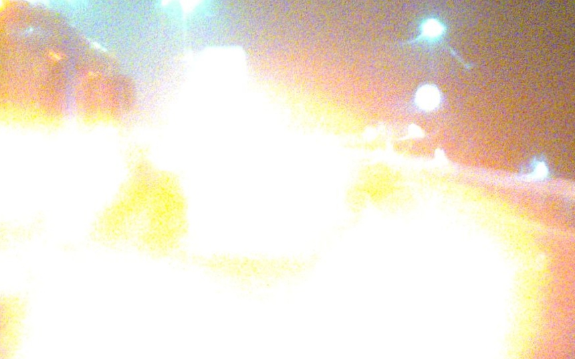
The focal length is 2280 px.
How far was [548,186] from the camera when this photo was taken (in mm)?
45417

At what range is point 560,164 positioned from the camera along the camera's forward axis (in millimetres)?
45597

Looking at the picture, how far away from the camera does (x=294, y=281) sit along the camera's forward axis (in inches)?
326

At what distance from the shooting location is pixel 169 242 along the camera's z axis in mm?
8262

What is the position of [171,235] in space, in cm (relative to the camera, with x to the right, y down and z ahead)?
(-42, 20, 829)

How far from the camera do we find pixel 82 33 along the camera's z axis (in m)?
25.4

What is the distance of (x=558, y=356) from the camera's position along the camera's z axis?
1690 centimetres

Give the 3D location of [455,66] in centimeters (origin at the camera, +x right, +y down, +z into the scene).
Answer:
(554, -371, 7545)

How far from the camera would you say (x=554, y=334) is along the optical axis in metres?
18.7

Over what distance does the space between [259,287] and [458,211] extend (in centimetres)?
89

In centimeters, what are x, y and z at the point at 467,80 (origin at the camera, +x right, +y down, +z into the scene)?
(597, -325, 7542)

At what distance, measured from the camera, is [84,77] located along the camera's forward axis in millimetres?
25276

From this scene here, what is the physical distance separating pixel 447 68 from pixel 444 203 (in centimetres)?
6716

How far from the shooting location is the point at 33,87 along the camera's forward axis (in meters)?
18.1
